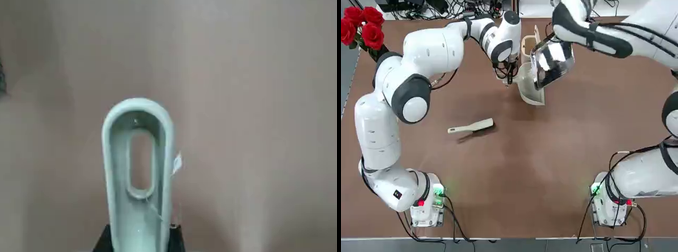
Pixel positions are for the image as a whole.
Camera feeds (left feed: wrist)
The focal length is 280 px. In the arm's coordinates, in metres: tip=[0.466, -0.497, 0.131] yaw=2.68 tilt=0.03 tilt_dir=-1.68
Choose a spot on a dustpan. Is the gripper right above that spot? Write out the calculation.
Dustpan: pixel (138, 245)
Where the gripper would land: (144, 239)
Gap right in the image ~ -0.002 m
Gap up in the image ~ 0.002 m
Image right, in the arm's axes = (cos(yaw), sin(yaw)) = (cos(2.68), sin(2.68)) = (-0.895, 0.445)
Image up, in the arm's axes = (-sin(yaw), cos(yaw)) = (-0.445, -0.895)
Move = gap right * image right + gap up * image up = -0.002 * (-0.895, 0.445) + 0.002 * (-0.445, -0.895) = (0.001, -0.003) m
Goal = tip + move = (0.466, -0.497) + (0.001, -0.003) = (0.467, -0.500) m
Length of the move = sqrt(0.001**2 + (-0.003)**2) = 0.003 m
Lined up (within 0.02 m)? 0.003 < 0.02, so yes
